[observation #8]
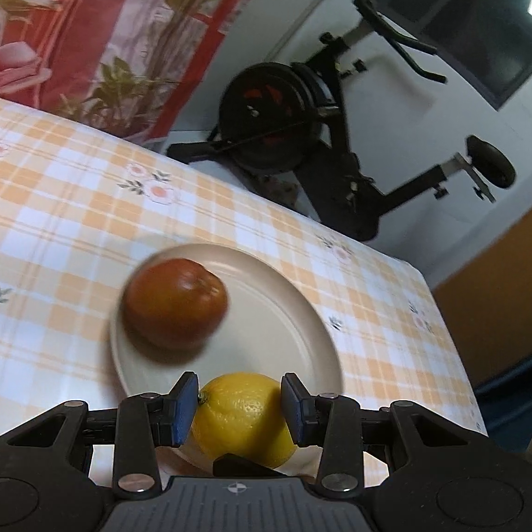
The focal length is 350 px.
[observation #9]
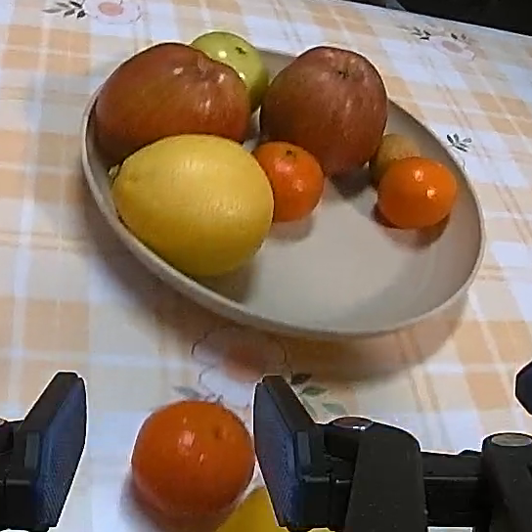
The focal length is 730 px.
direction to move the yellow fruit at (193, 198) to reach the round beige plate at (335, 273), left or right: right
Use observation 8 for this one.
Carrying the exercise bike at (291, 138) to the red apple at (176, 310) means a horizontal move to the left in the frame.
